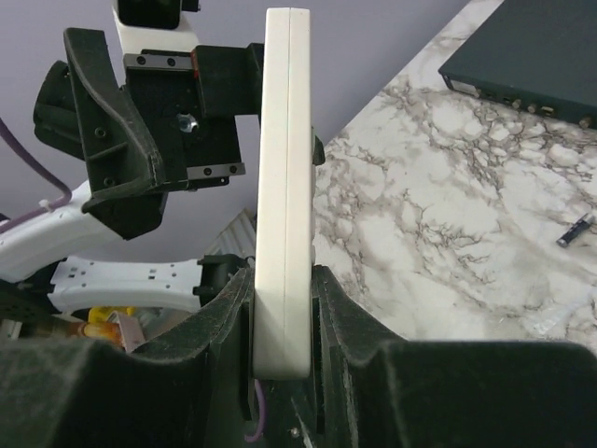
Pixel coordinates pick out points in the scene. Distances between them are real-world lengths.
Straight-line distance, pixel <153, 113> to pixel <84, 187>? 7.6 inches
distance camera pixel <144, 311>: 34.4 inches
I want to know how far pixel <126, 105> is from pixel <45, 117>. 5.2 inches
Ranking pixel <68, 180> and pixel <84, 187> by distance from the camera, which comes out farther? pixel <68, 180>
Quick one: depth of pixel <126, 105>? 7.8 inches
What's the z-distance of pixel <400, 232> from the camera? 20.7 inches
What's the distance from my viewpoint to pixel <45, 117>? 11.0 inches
